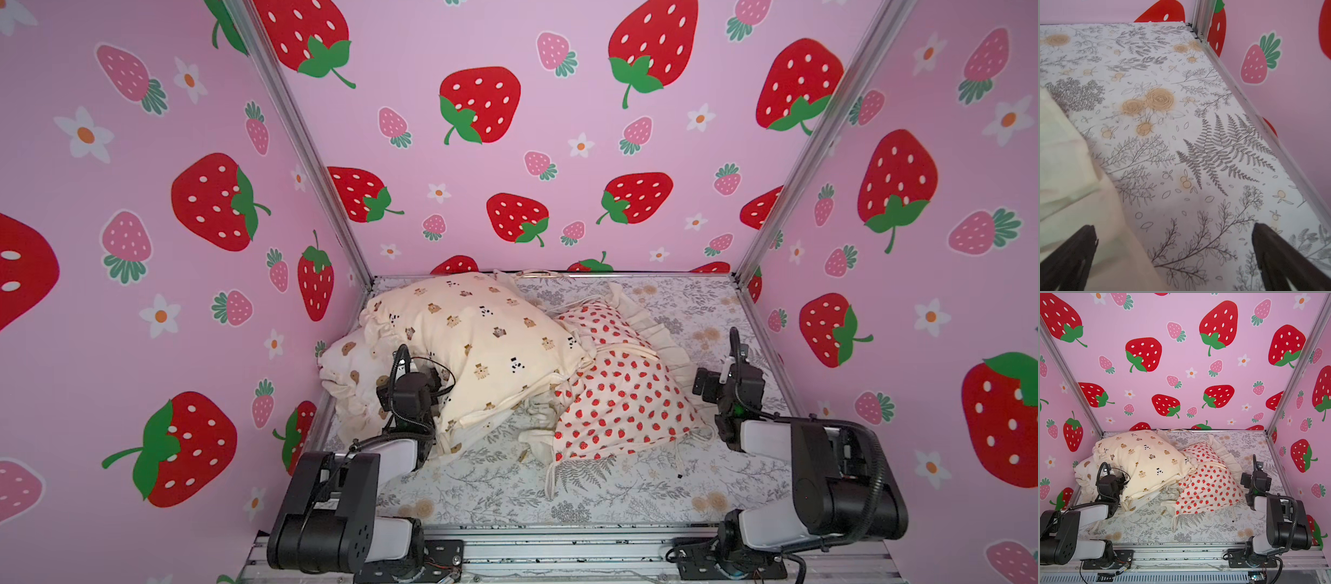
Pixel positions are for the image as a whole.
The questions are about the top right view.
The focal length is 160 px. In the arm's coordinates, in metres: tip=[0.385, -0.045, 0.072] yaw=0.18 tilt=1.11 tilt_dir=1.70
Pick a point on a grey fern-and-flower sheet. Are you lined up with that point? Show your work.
Grey fern-and-flower sheet: at (1194, 126)
Where the gripper would land if lowered vertically: (1166, 249)
Offset right in the picture ≈ 0.034 m
Offset up in the picture ≈ 0.135 m
Picture right, in the arm's axes = (cos(yaw), sin(yaw)) = (cos(0.18), sin(0.18)) = (0.984, 0.179)
Picture up, in the arm's axes = (-sin(yaw), cos(yaw)) = (-0.179, 0.984)
Move = offset right * picture right + offset up * picture up = 0.034 * (0.984, 0.179) + 0.135 * (-0.179, 0.984) = (0.009, 0.139) m
New position = tip + move = (0.385, -0.045) + (0.009, 0.139) = (0.394, 0.094) m
Length of the move = sqrt(0.009^2 + 0.139^2) = 0.139 m
Lined up (within 0.02 m)? 0.139 >= 0.02, so no
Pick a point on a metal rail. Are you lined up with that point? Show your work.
Metal rail: at (1270, 146)
Where the gripper would land if lowered vertically: (1166, 249)
Offset right in the picture ≈ 0.142 m
Offset up in the picture ≈ 0.120 m
Picture right, in the arm's axes = (cos(yaw), sin(yaw)) = (cos(0.18), sin(0.18)) = (0.984, 0.179)
Picture up, in the arm's axes = (-sin(yaw), cos(yaw)) = (-0.179, 0.984)
Move = offset right * picture right + offset up * picture up = 0.142 * (0.984, 0.179) + 0.120 * (-0.179, 0.984) = (0.118, 0.143) m
New position = tip + move = (0.385, -0.045) + (0.118, 0.143) = (0.503, 0.098) m
Length of the move = sqrt(0.118^2 + 0.143^2) = 0.185 m
Lined up (within 0.02 m)? 0.185 >= 0.02, so no
